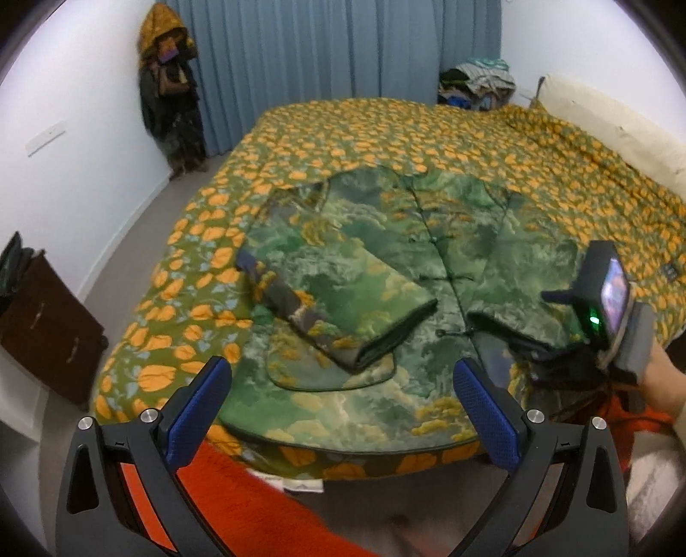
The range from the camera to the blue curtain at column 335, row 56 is 165 cm.
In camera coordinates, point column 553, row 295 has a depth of 25 cm.
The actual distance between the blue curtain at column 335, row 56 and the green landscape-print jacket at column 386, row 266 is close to 233 cm.
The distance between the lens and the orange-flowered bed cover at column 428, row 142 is 86 cm.
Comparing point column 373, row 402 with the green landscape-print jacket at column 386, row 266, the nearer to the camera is point column 373, row 402.
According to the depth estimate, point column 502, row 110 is 131 cm from the camera.
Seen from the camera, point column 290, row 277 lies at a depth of 31 cm.
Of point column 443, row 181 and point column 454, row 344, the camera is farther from point column 443, row 181.
